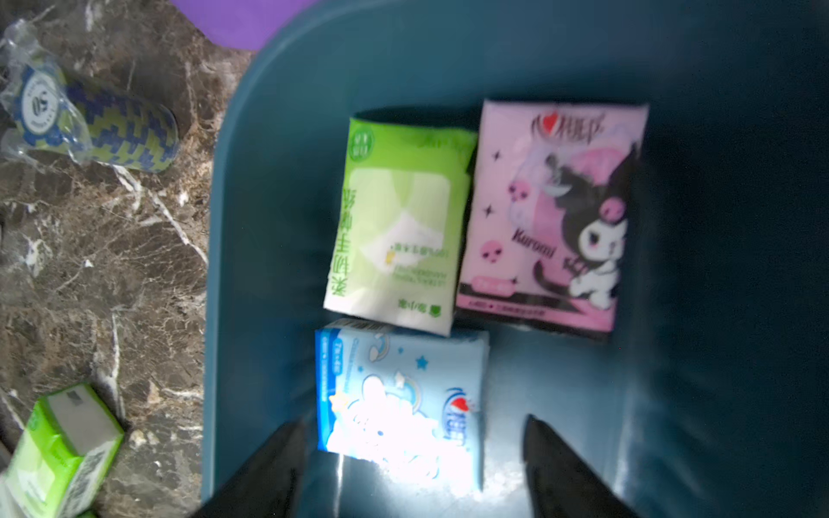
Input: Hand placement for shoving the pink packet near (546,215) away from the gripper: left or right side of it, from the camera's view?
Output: Left.
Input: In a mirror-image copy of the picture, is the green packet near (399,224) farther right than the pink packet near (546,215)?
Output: Yes.
